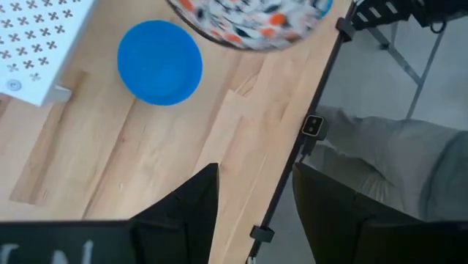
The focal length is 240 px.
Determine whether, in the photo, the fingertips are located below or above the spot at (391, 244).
above
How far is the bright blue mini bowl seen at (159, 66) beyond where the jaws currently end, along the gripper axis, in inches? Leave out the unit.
11.7
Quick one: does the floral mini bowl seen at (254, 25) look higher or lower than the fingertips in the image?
higher
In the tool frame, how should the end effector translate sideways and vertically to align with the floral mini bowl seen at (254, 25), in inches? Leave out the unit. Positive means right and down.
(0.1, -2.8)
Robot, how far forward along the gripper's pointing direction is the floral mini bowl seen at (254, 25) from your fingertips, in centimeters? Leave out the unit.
10.0
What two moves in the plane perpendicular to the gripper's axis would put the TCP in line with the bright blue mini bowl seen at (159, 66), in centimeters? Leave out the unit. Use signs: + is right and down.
(-13.4, -2.8)
